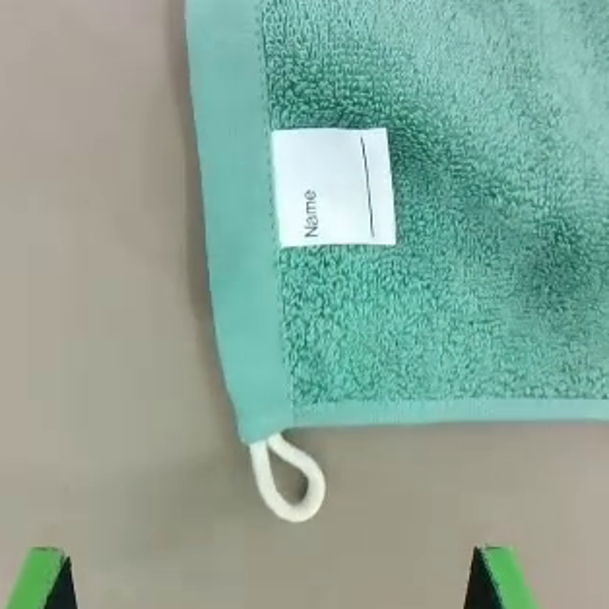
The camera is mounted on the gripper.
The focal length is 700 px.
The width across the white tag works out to 3.1 cm.
